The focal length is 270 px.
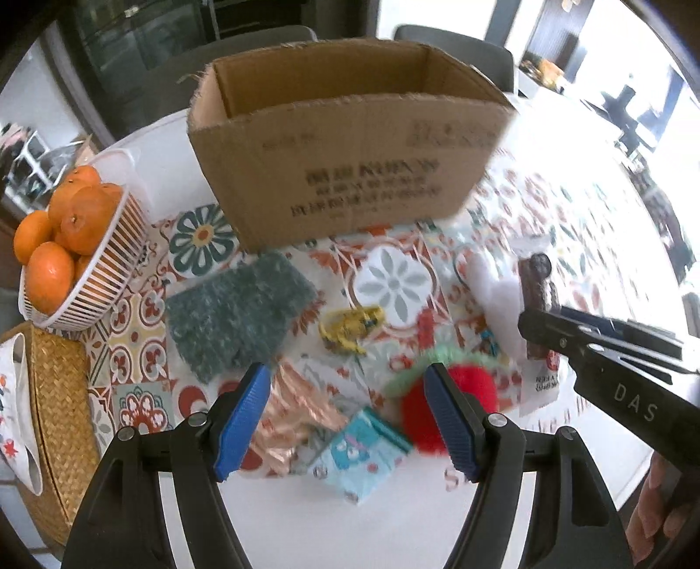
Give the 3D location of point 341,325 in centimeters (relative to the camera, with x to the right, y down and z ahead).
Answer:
(-0.4, 2.2, 21.5)

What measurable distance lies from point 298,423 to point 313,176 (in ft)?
0.573

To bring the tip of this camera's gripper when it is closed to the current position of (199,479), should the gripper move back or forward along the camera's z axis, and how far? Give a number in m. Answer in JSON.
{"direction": "back", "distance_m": 0.082}

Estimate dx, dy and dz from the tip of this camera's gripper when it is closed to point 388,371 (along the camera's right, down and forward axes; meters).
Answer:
(0.036, 0.029, 0.093)

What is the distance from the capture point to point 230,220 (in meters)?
0.191

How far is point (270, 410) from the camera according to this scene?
18.4cm

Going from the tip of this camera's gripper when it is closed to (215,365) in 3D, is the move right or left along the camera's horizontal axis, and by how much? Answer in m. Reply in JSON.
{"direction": "left", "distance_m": 0.104}

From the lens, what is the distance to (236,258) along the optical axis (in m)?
0.253

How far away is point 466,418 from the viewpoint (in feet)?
0.244

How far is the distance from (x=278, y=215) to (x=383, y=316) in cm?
11.8

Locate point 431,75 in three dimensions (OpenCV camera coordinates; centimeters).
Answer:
(9.4, -24.6, 21.2)

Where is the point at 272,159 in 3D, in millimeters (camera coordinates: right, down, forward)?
(-46, -86, 148)

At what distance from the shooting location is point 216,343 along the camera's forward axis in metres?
0.194

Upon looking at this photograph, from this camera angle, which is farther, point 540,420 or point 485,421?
point 540,420

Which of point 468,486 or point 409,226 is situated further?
point 409,226

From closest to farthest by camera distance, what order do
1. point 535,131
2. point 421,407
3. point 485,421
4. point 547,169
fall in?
point 485,421 < point 421,407 < point 547,169 < point 535,131

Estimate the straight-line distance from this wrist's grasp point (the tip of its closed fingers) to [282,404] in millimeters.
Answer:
84

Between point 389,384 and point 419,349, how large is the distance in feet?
0.135

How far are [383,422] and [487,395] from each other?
0.261ft

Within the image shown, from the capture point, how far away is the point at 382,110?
0.427 feet

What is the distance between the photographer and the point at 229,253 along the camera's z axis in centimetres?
25.5

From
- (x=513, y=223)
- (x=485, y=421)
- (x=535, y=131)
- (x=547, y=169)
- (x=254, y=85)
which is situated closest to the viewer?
(x=485, y=421)

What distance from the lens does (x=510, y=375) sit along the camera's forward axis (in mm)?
224

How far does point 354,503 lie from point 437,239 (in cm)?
26.9

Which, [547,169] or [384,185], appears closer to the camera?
[384,185]

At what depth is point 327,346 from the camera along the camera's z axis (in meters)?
0.228
